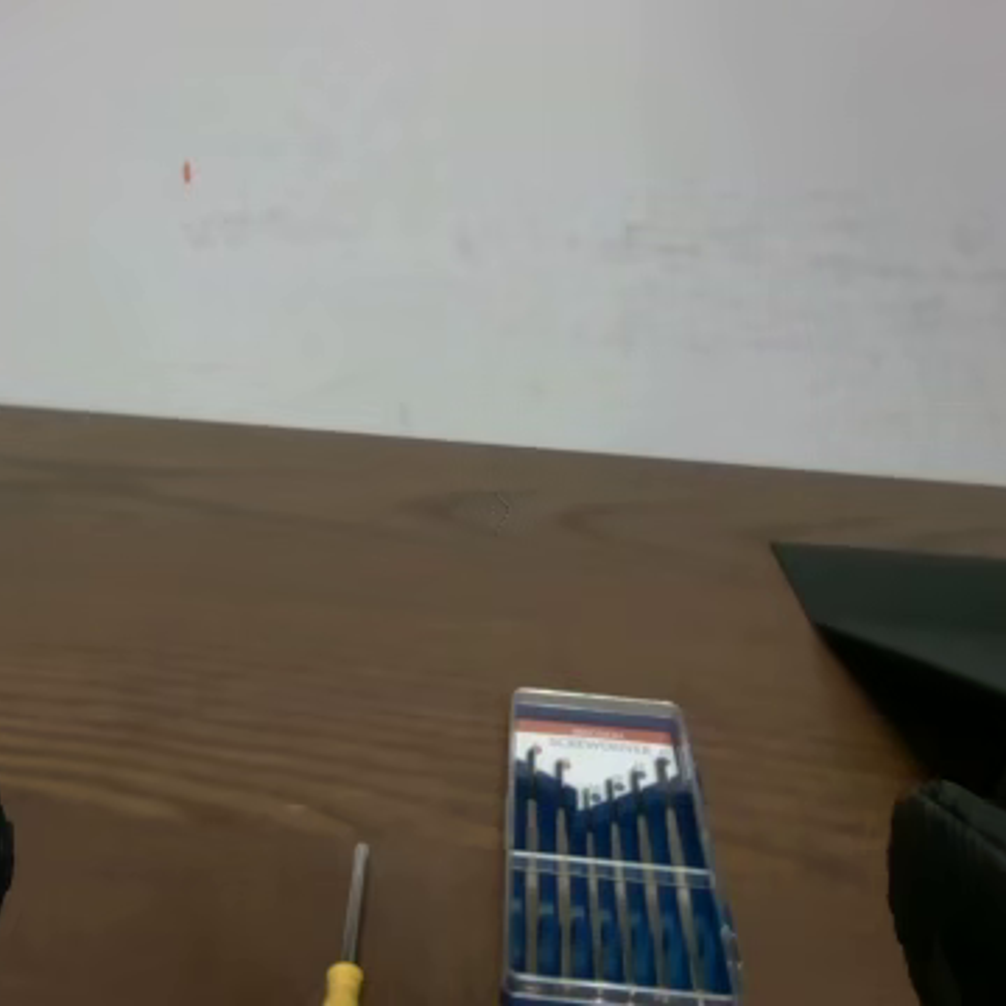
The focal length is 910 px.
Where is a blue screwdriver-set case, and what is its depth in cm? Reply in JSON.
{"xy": [618, 923], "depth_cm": 28.0}
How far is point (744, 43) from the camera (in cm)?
50.5
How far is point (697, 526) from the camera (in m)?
0.54
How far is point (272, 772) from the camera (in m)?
0.35
